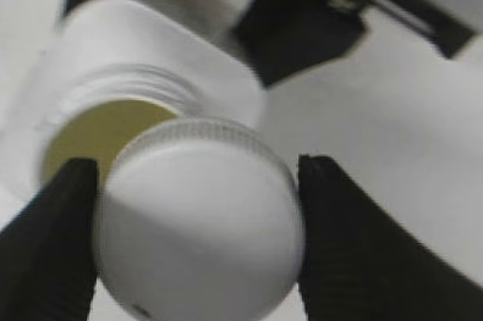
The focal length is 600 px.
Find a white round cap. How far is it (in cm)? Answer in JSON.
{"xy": [198, 223], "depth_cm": 10.9}
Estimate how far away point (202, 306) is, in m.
0.113
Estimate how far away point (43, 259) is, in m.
0.084
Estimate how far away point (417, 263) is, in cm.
8.1
